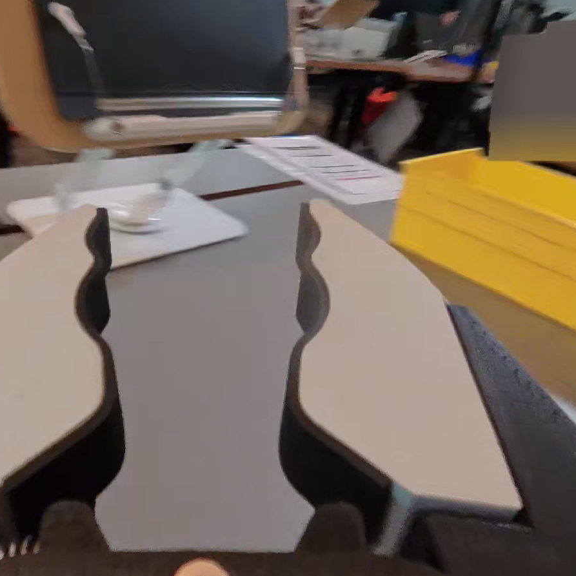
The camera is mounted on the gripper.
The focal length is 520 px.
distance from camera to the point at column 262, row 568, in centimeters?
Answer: around 5.5 centimeters
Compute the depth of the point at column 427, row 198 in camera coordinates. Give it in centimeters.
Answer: around 61.1 centimeters
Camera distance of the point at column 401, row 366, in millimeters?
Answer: around 84 millimeters
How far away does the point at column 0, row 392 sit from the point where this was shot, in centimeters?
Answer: around 7.1 centimeters
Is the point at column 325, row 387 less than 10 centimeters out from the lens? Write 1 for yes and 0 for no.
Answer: 1
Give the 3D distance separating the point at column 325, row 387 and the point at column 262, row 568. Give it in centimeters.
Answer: around 2.9 centimeters
